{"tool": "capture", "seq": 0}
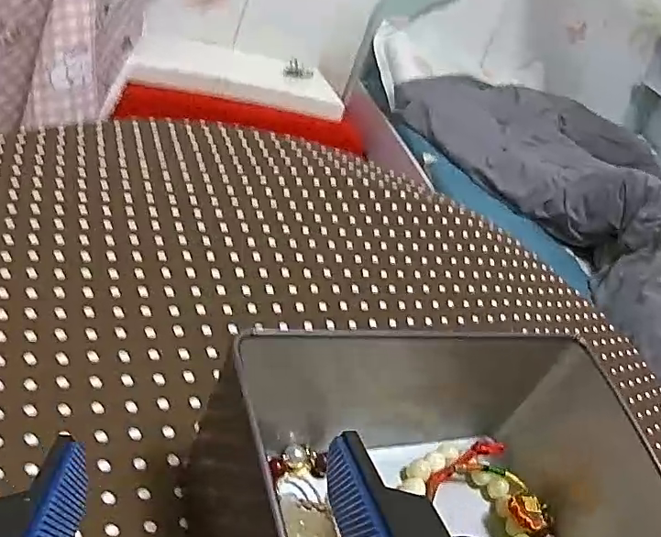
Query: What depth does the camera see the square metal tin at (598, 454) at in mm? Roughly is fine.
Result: around 186 mm
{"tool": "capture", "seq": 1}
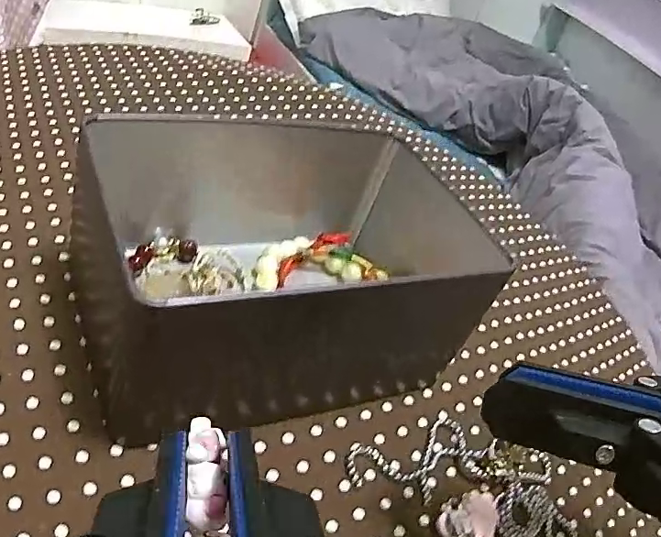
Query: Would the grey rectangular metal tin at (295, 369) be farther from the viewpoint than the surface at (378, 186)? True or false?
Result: false
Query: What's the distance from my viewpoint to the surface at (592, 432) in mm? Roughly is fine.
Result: around 132 mm
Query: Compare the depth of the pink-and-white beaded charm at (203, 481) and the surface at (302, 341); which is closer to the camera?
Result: the pink-and-white beaded charm at (203, 481)
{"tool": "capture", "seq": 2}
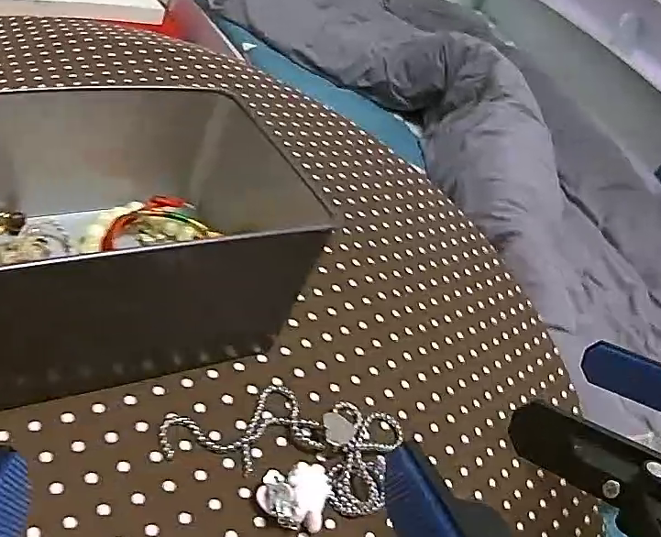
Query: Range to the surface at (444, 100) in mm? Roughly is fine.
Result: around 1181 mm
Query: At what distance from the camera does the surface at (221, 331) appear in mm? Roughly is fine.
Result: around 198 mm
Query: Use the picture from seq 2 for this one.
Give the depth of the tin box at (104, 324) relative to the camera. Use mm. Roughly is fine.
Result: around 157 mm
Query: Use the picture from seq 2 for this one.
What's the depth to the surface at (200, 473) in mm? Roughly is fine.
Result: around 177 mm
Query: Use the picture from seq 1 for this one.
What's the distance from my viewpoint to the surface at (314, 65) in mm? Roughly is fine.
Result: around 1393 mm
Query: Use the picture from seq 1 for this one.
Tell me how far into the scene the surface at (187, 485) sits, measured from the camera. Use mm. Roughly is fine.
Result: around 105 mm
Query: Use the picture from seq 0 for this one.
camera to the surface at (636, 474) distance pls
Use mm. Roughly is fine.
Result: around 169 mm
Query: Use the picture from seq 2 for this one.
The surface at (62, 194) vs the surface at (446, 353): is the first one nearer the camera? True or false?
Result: true
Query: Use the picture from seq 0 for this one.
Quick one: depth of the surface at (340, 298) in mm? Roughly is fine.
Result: around 277 mm
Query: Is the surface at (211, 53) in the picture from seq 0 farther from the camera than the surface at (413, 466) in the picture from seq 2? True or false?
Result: true
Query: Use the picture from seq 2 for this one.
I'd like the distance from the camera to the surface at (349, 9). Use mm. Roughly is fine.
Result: around 1396 mm
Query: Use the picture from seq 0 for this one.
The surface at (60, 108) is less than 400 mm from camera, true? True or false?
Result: false
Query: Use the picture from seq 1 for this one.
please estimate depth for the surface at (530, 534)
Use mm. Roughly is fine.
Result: around 195 mm
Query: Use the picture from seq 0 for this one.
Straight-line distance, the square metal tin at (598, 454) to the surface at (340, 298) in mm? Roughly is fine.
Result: around 143 mm
